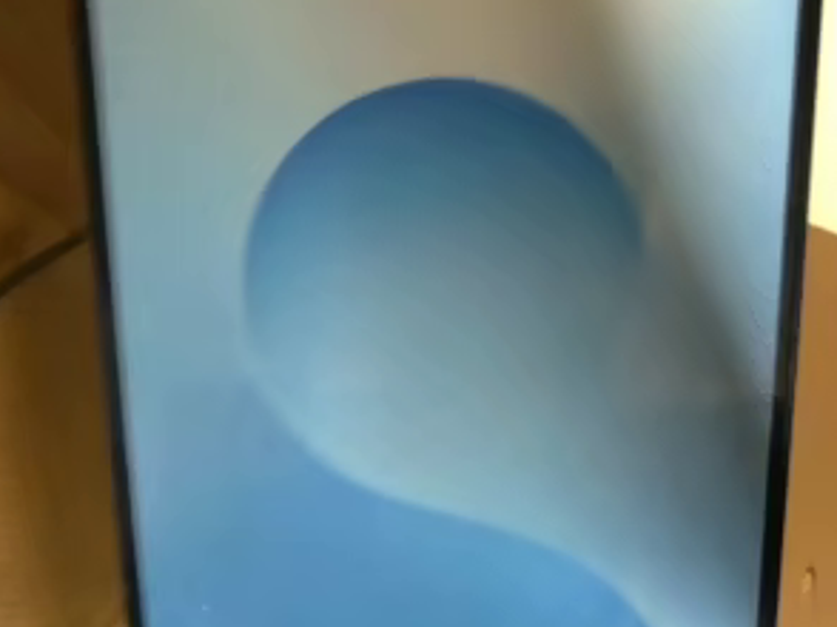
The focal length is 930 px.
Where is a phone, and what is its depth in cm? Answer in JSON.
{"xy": [454, 118], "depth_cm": 9.1}
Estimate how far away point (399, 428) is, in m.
0.10
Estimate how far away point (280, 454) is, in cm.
9.8
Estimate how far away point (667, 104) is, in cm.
9.2
